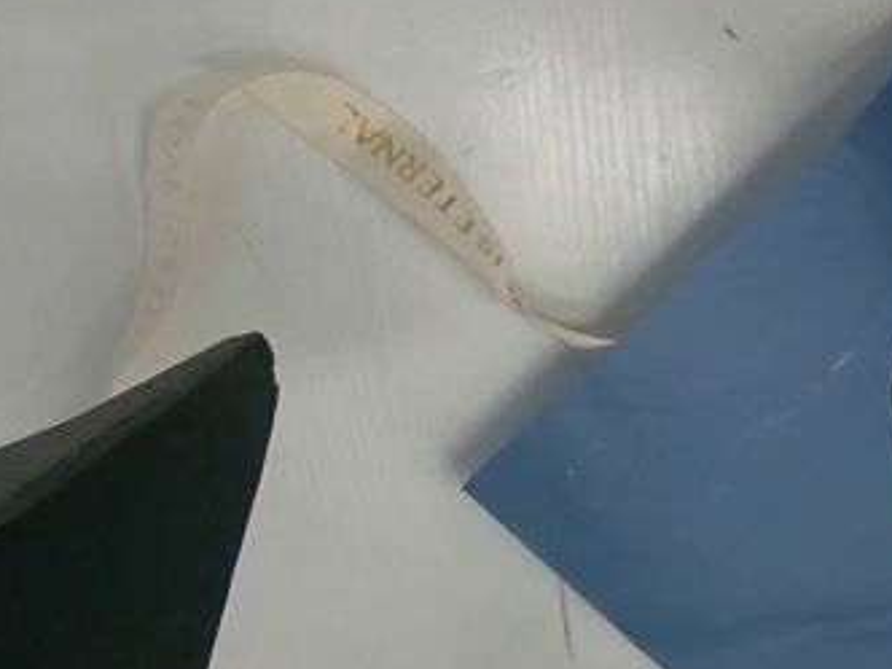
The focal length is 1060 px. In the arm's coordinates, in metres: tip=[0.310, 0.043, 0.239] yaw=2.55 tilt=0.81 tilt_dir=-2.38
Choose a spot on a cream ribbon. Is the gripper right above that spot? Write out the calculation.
Cream ribbon: pixel (345, 130)
Spot straight below the gripper: (443, 228)
Gap right in the image ≈ -0.032 m
Gap up in the image ≈ 0.033 m
Image right, in the arm's axes = (cos(yaw), sin(yaw)) = (cos(2.55), sin(2.55)) = (-0.830, 0.558)
Image up, in the arm's axes = (-sin(yaw), cos(yaw)) = (-0.558, -0.830)
Move = gap right * image right + gap up * image up = -0.032 * (-0.830, 0.558) + 0.033 * (-0.558, -0.830) = (0.008, -0.045) m
Target = tip + move = (0.310, 0.043) + (0.008, -0.045) = (0.318, -0.002) m
Length of the move = sqrt(0.008^2 + (-0.045)^2) = 0.046 m
Lined up (within 0.02 m)? 0.046 >= 0.02, so no
